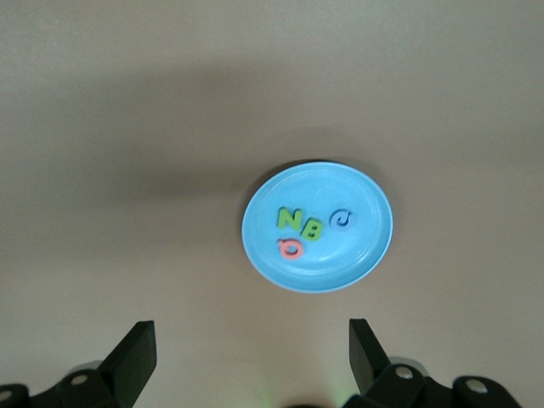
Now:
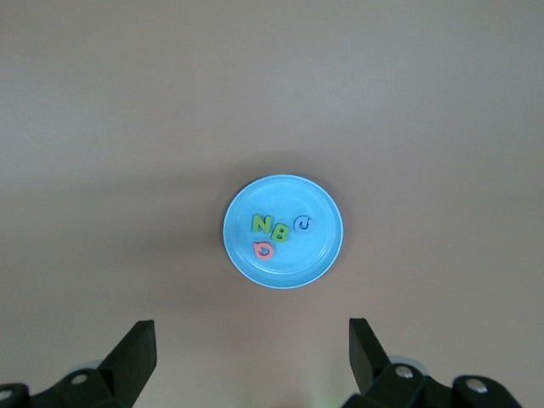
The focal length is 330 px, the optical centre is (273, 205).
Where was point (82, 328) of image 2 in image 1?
[81, 325]
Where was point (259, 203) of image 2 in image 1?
[288, 194]
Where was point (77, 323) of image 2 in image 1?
[74, 320]
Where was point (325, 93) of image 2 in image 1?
[387, 47]
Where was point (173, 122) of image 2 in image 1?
[172, 87]
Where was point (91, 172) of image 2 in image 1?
[67, 154]
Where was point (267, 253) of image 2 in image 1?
[295, 252]
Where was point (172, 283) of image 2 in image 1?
[181, 282]
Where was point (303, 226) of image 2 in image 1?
[342, 222]
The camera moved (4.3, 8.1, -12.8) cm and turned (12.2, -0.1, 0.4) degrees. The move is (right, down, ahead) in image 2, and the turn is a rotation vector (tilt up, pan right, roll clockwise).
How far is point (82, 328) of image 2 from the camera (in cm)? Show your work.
Match in image 1: (81, 325)
Lens distortion: small
Without the rotation = (81, 325) rotated by (-12.2, 0.1, -0.4) degrees = (62, 414)
Parallax in y = 414 − 328 = 86 px
Pixels from centre = 414 − 205 = 209 px
Depth = (focal length × move down − pixels from centre × move ahead) ÷ parallax = (330 × 8.1 − 209 × (-12.8)) ÷ 86 = (2673 − (-2675.2)) ÷ 86 = 5348.2 ÷ 86 = 62.2 cm
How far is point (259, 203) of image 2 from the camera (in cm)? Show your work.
Match in image 1: (288, 194)
Lens distortion: small
Without the rotation = (288, 194) rotated by (-12.2, 0.1, -0.4) degrees = (289, 265)
Parallax in y = 265 − 203 = 62 px
Pixels from centre = 265 − 205 = 60 px
Depth = (focal length × move down − pixels from centre × move ahead) ÷ parallax = (330 × 8.1 − 60 × (-12.8)) ÷ 62 = (2673 − (-768)) ÷ 62 = 3441 ÷ 62 = 55.5 cm
